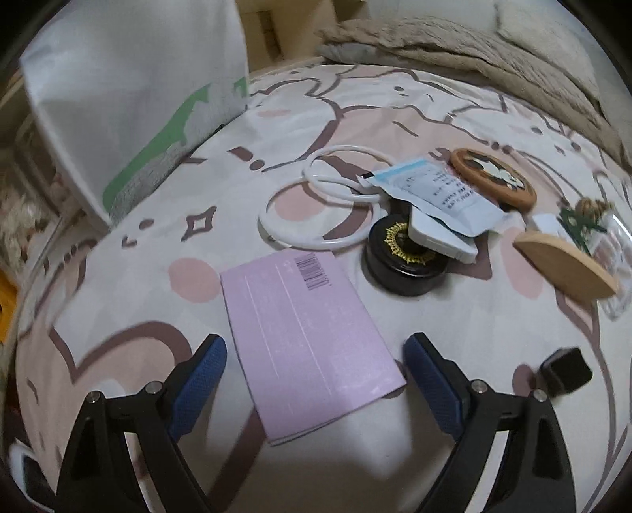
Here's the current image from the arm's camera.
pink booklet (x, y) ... column 304, row 328
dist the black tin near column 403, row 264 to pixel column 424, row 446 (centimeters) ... 8.9
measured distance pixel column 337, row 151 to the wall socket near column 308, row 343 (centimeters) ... Wall socket not found
